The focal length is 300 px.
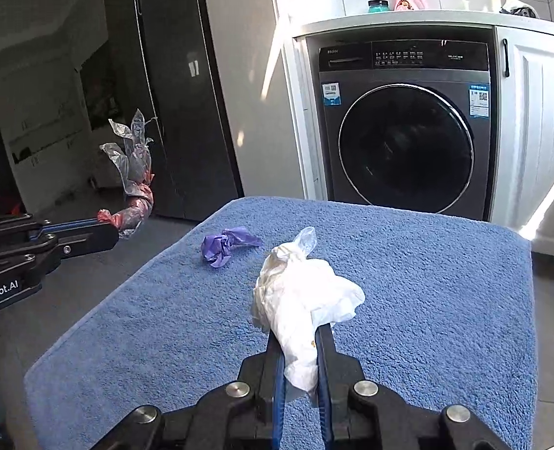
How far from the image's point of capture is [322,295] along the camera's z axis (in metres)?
0.114

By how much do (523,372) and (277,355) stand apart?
0.264 m

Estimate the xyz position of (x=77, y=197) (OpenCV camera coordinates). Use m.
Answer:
(-2.694, -0.435, 3.431)

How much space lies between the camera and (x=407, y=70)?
79.5 centimetres

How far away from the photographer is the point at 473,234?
1.296 ft

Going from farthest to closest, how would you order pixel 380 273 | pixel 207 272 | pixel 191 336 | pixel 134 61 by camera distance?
pixel 134 61, pixel 207 272, pixel 380 273, pixel 191 336

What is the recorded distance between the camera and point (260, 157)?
1212mm

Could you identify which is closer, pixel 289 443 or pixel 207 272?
pixel 289 443

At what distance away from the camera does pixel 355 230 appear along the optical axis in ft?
1.543

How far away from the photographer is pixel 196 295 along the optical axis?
0.404 meters

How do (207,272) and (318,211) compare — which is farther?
(318,211)

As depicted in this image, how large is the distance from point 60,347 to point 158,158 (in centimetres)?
153.5

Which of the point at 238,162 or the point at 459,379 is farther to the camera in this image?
the point at 238,162

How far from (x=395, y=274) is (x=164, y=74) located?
1500mm

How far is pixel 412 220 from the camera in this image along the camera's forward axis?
465mm

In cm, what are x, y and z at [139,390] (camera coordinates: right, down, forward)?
(-15.2, 17.3, 26.5)

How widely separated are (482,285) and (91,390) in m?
0.491

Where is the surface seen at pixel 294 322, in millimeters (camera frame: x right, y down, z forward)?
(6, 35, 104)

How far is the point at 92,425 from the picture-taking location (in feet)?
0.734

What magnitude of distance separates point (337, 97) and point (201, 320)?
901 millimetres

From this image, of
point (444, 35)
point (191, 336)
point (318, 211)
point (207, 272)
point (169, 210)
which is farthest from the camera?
point (169, 210)

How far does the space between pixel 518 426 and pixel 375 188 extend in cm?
96.7

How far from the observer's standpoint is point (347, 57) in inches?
35.31
